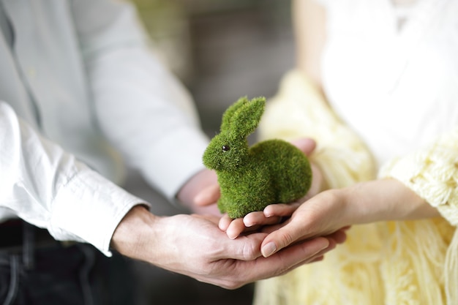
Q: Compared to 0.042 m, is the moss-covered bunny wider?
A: Yes.
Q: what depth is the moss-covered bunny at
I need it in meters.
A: 0.568 m.
